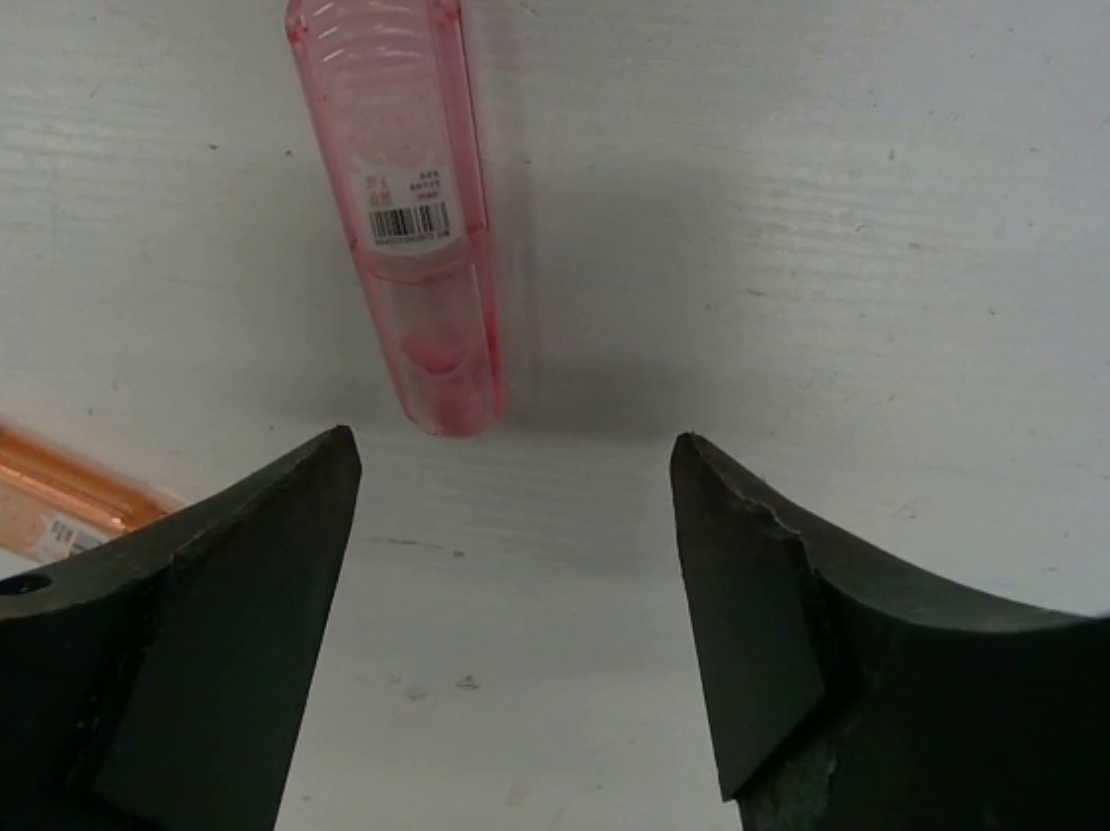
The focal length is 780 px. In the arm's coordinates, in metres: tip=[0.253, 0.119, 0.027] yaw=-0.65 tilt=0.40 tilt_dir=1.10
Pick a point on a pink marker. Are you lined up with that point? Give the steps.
Pink marker: at (374, 30)
Spot straight below the gripper: (520, 409)
Offset right in the image ≈ -0.020 m
Offset up in the image ≈ 0.075 m
Image right, in the arm's axes = (cos(yaw), sin(yaw)) = (cos(-0.65), sin(-0.65)) = (0.796, -0.605)
Image up, in the arm's axes = (-sin(yaw), cos(yaw)) = (0.605, 0.796)
Move = offset right · image right + offset up · image up = -0.020 · (0.796, -0.605) + 0.075 · (0.605, 0.796) = (0.029, 0.072) m
New position = tip + move = (0.253, 0.119) + (0.029, 0.072) = (0.282, 0.191) m
Distance to move = √(0.029² + 0.072²) = 0.078 m
Lined up (within 0.02 m)? 0.078 ≥ 0.02, so no
